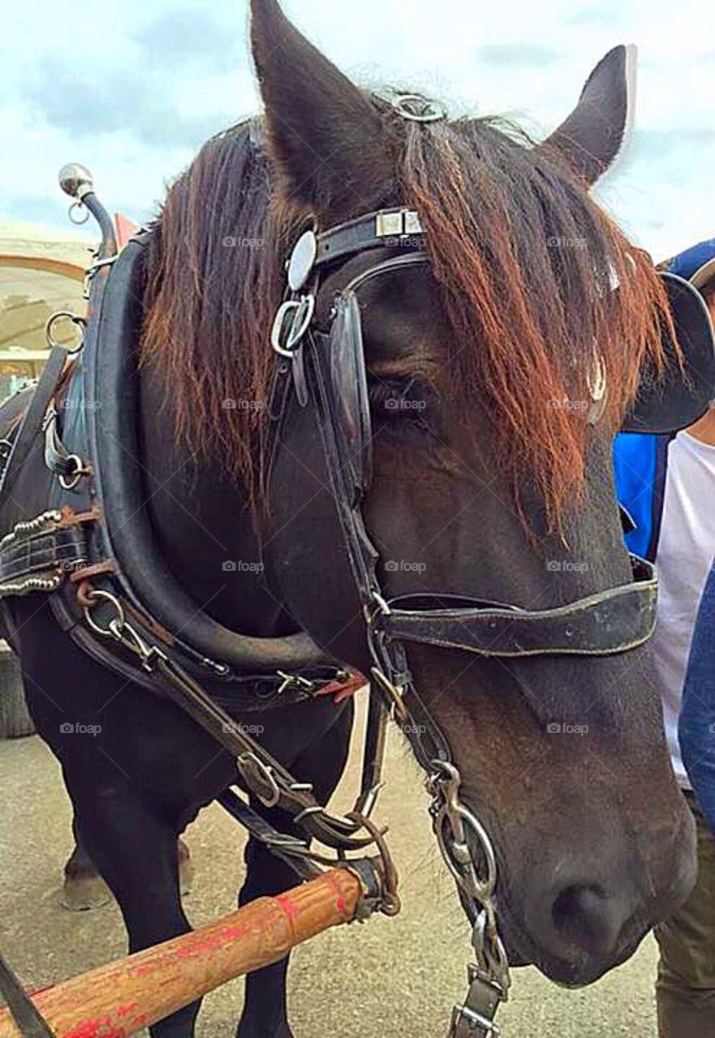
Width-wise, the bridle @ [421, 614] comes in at 22.5 cm.
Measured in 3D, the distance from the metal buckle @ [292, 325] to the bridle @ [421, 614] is 26.8 cm.
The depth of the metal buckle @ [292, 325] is 121.1 cm.
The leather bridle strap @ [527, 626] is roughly 3.5 cm across.
